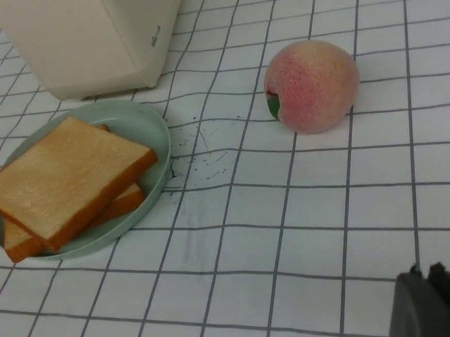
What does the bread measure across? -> 0.115 meters
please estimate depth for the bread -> 0.402 meters
